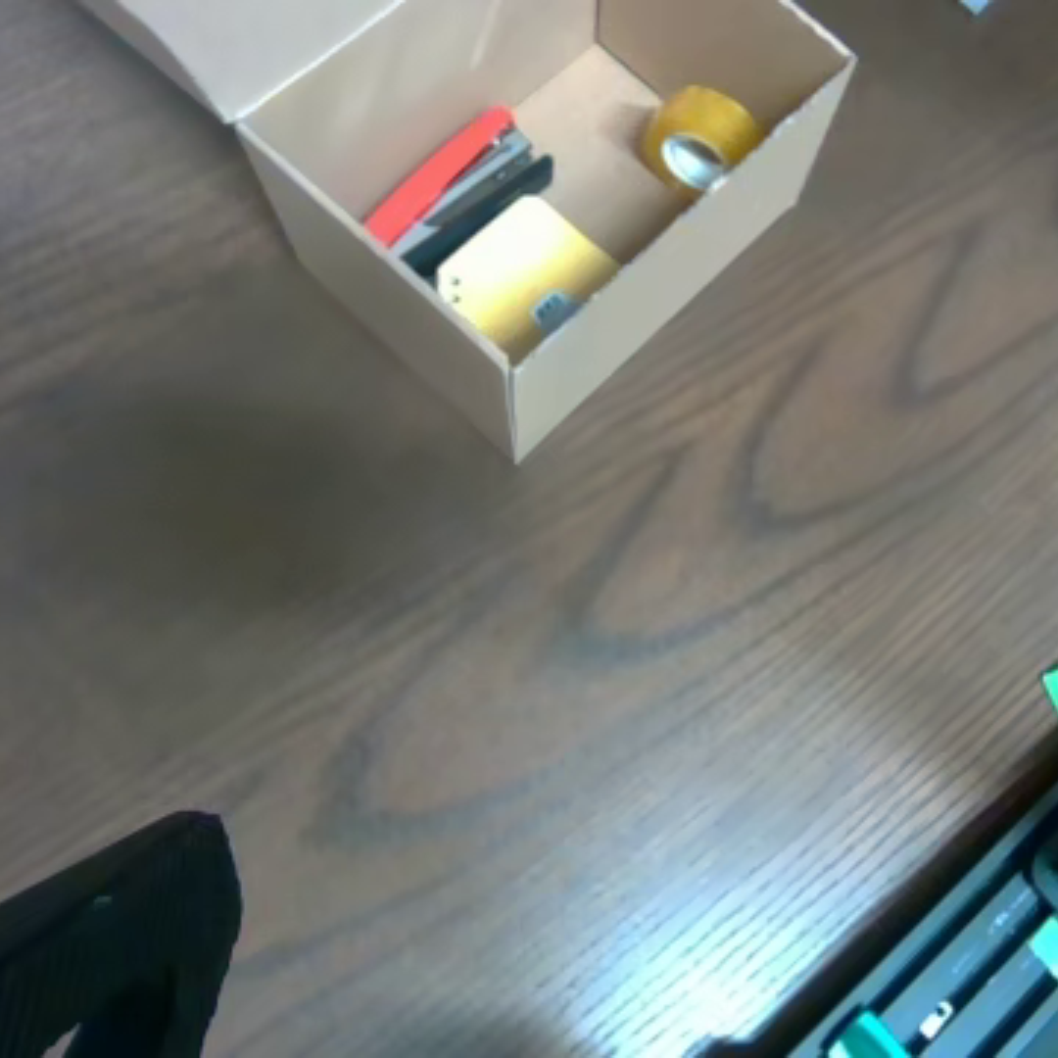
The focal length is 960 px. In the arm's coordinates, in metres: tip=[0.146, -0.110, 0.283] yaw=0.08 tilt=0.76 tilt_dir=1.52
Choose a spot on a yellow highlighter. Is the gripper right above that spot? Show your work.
Yellow highlighter: pixel (524, 274)
Where the gripper would land: (569, 829)
Error right in the picture ≈ -0.029 m
Error up in the picture ≈ 0.234 m
Picture right, in the arm's axes = (cos(yaw), sin(yaw)) = (cos(0.08), sin(0.08)) = (0.997, 0.080)
Picture up, in the arm's axes = (-sin(yaw), cos(yaw)) = (-0.080, 0.997)
Move = error right · picture right + error up · picture up = -0.029 · (0.997, 0.080) + 0.234 · (-0.080, 0.997) = (-0.048, 0.231) m
Goal = tip + move = (0.146, -0.110) + (-0.048, 0.231) = (0.098, 0.121) m
Distance to move = √((-0.048)² + 0.231²) = 0.236 m
Lined up (within 0.02 m)? 0.236 ≥ 0.02, so no
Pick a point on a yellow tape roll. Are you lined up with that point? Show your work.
Yellow tape roll: pixel (700, 133)
Where the gripper would land: (569, 829)
Error right in the picture ≈ 0.044 m
Error up in the picture ≈ 0.287 m
Picture right, in the arm's axes = (cos(yaw), sin(yaw)) = (cos(0.08), sin(0.08)) = (0.997, 0.080)
Picture up, in the arm's axes = (-sin(yaw), cos(yaw)) = (-0.080, 0.997)
Move = error right · picture right + error up · picture up = 0.044 · (0.997, 0.080) + 0.287 · (-0.080, 0.997) = (0.021, 0.290) m
Goal = tip + move = (0.146, -0.110) + (0.021, 0.290) = (0.167, 0.180) m
Distance to move = √(0.021² + 0.290²) = 0.291 m
Lined up (within 0.02 m)? 0.291 ≥ 0.02, so no
